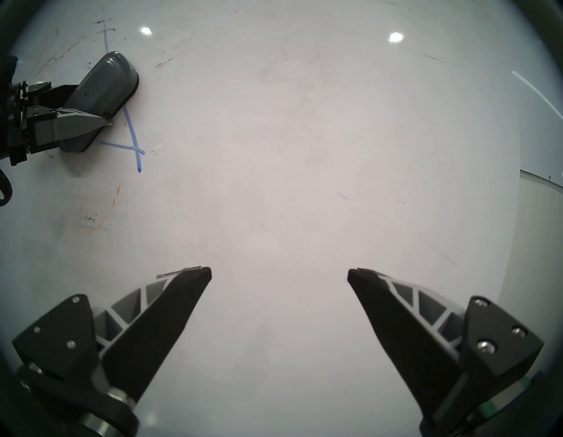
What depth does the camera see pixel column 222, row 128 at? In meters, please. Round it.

0.20 meters

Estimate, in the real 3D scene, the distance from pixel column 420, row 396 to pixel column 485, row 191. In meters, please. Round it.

0.25 meters

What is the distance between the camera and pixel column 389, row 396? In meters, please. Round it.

0.23 meters

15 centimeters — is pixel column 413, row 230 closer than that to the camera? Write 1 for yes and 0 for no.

0

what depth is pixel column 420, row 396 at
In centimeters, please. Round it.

5 centimeters

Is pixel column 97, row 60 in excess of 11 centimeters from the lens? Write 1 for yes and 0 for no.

1

